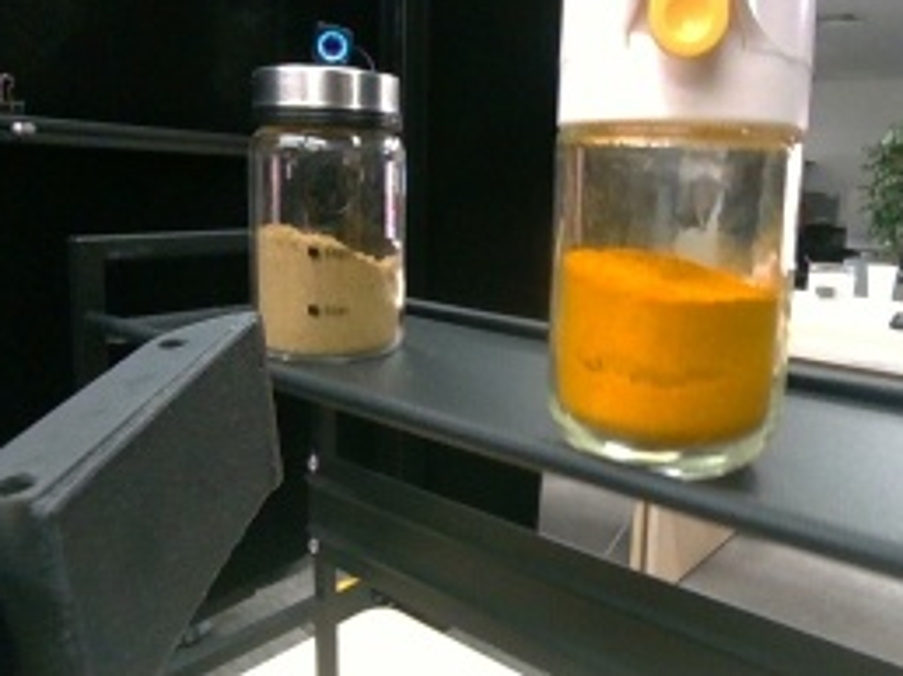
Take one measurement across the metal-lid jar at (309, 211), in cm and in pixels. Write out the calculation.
Physical size ≈ 5.2 cm
Endpoints: (250, 211), (404, 211)
Apparent size = 404 - 250 = 154 px
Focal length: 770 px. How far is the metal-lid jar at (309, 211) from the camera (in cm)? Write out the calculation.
Distance = focal length · physical size / apparent size = 770 · 5.2 / 154 = 26.0 cm
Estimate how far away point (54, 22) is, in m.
1.035
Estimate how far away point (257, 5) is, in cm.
125.3
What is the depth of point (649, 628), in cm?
27.8
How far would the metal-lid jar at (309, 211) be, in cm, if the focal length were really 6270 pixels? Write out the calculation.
Distance = focal length · physical size / apparent size = 6270 · 5.2 / 154 = 211.7 cm
